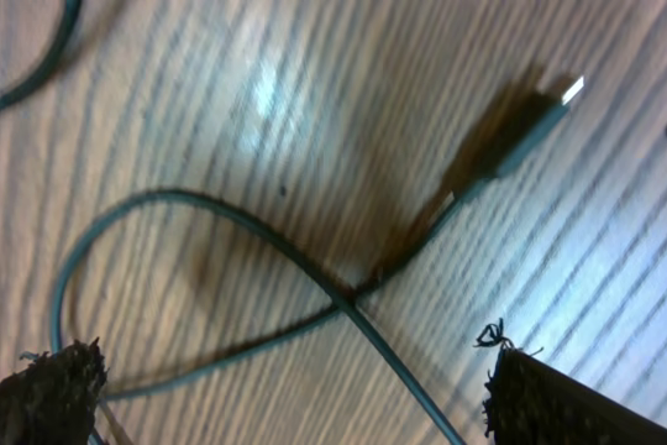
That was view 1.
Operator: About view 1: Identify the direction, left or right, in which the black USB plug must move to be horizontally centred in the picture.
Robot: left
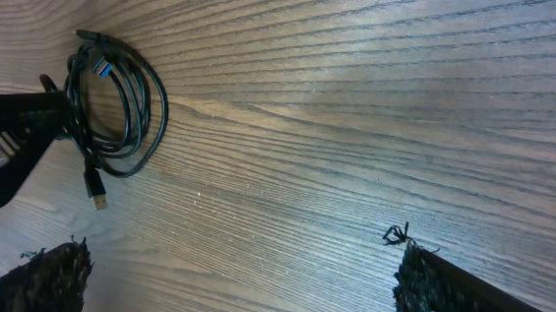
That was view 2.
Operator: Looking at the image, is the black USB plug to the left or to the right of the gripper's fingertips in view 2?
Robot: left
